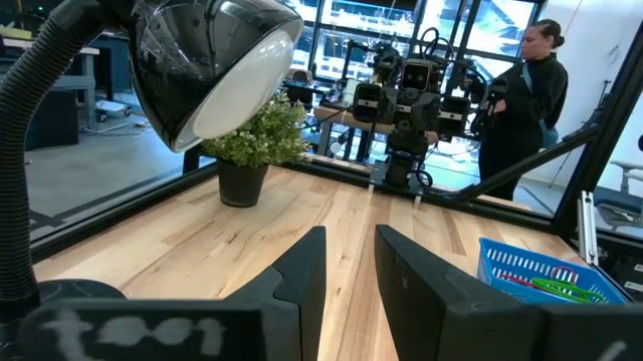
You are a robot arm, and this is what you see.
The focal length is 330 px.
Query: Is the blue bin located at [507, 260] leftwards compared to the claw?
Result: no
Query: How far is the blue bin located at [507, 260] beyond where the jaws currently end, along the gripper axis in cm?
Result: 30.2 centimeters
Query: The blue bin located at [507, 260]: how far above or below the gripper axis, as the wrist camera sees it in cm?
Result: 20.5 centimeters down
